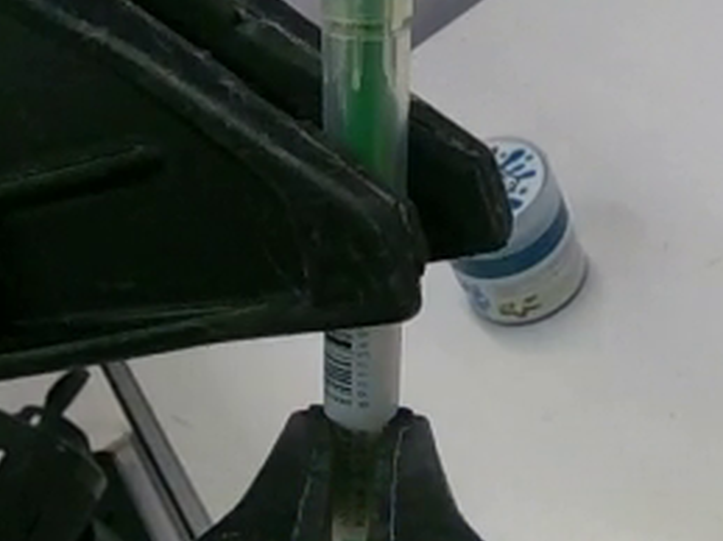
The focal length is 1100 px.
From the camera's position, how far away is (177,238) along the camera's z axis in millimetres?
138

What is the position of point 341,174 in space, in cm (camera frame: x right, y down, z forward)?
(-0.2, -1.1, 12.3)

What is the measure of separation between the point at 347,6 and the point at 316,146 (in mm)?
16

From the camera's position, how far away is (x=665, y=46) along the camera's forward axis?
0.636m

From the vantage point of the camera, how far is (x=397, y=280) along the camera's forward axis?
12.2 cm

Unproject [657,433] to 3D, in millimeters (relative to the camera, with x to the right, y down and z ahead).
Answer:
(130, 72, 475)

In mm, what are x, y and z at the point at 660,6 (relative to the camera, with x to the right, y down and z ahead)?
(181, -160, 662)

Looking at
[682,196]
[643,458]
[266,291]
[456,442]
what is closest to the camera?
[266,291]

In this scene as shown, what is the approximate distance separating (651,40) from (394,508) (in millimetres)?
586

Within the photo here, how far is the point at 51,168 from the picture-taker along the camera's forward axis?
0.145 m

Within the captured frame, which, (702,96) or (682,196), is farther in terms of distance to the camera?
(702,96)

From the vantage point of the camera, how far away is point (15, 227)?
153 millimetres

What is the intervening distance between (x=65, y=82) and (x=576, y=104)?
0.527 m

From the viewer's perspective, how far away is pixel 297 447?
0.129m

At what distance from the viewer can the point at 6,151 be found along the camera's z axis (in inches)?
5.90

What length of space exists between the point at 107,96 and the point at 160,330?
0.030 metres

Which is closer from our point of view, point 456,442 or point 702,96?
point 456,442

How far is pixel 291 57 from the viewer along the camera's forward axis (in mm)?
138

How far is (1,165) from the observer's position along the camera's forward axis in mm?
151

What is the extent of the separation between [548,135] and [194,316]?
513 millimetres

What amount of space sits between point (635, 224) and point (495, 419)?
12.9 cm

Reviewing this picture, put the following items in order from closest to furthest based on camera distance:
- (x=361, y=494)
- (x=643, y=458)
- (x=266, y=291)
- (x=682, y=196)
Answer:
(x=361, y=494) < (x=266, y=291) < (x=643, y=458) < (x=682, y=196)
